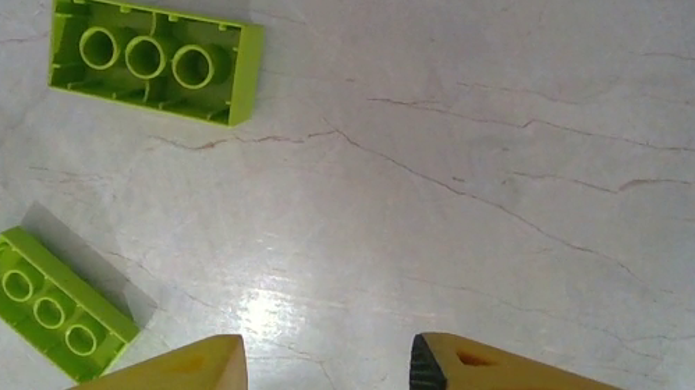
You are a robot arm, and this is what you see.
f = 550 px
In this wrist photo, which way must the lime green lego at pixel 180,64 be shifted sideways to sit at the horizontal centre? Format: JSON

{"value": "right"}

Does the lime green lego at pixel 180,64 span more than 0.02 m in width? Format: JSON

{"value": true}

